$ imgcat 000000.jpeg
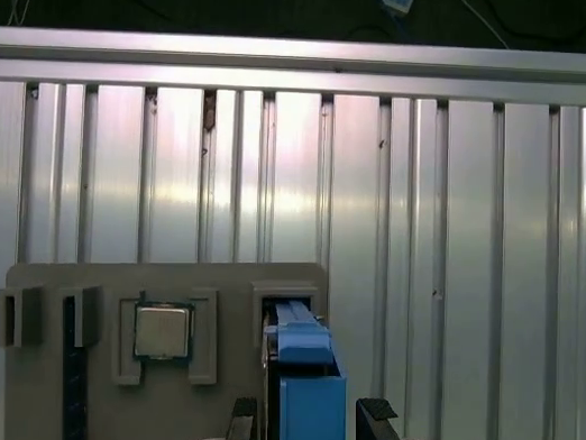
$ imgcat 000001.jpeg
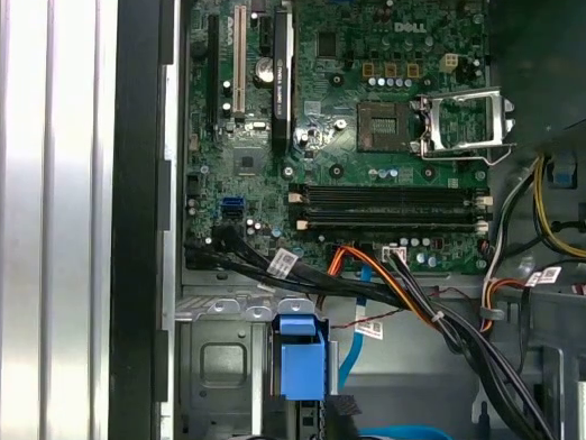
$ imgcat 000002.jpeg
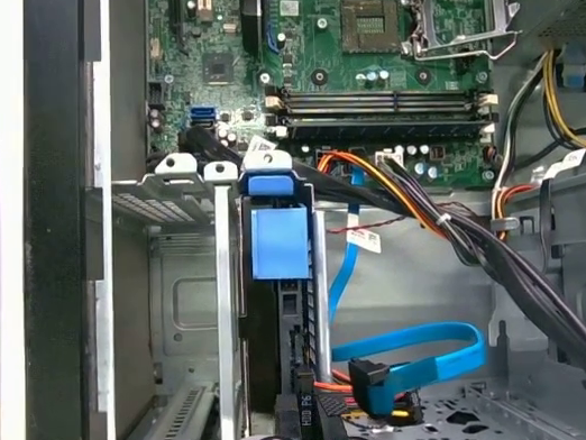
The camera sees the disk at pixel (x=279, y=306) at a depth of 17 cm.
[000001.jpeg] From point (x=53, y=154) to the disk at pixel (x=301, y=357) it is 28 cm.
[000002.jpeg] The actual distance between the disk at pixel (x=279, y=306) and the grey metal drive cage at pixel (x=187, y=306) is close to 16 cm.
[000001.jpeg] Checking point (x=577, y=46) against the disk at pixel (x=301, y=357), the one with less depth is the disk at pixel (x=301, y=357).
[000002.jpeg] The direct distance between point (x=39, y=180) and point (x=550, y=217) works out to 25 cm.
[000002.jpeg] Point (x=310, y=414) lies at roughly 15 cm from the camera.
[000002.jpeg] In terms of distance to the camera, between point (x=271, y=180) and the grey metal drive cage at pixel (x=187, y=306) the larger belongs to the grey metal drive cage at pixel (x=187, y=306).
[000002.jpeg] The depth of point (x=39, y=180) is 14 cm.
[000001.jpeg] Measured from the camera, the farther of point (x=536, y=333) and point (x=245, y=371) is point (x=245, y=371).
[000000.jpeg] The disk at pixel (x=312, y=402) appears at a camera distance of 13 cm.
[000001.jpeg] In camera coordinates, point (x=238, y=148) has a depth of 36 cm.
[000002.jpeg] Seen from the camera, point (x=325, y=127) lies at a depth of 29 cm.
